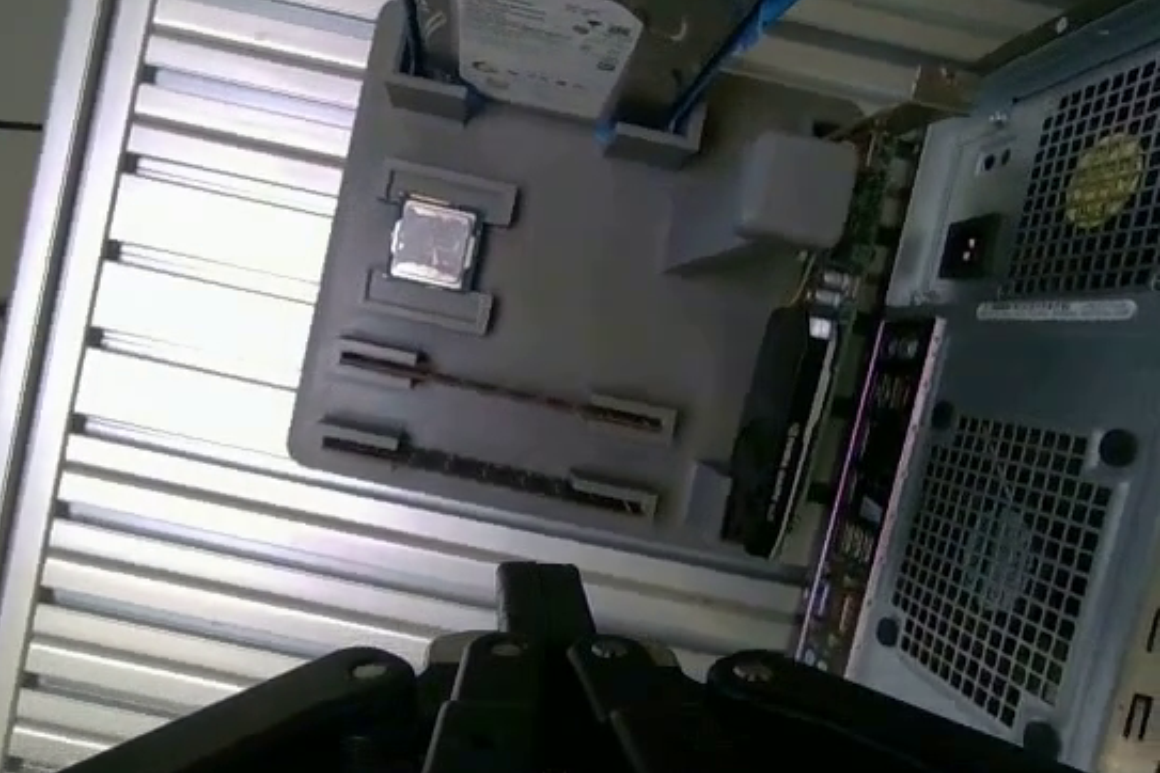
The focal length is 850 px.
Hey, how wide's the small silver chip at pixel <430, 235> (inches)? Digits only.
1.3
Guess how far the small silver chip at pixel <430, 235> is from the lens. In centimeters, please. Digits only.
34.9
